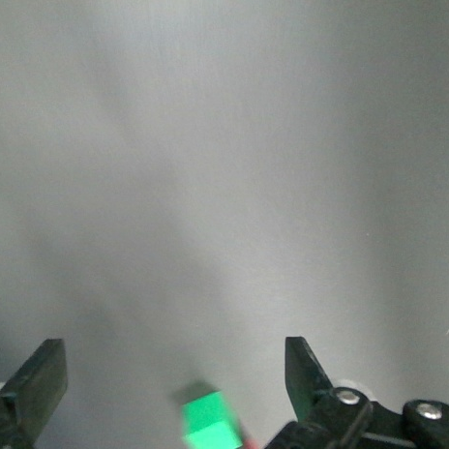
Lateral shift needed to align the end effector with the green cube located at (x=211, y=422)? Tell me briefly.

It comes to 0.8in right.

Camera-to-green cube located at (x=211, y=422) range? Tell me briefly.

The camera is 12.6in from the green cube located at (x=211, y=422).

Where is the green cube located at (x=211, y=422) vertically relative to where my hand is pointing, in the wrist camera image? Tell me briefly.

Around 4.9in down, I think.

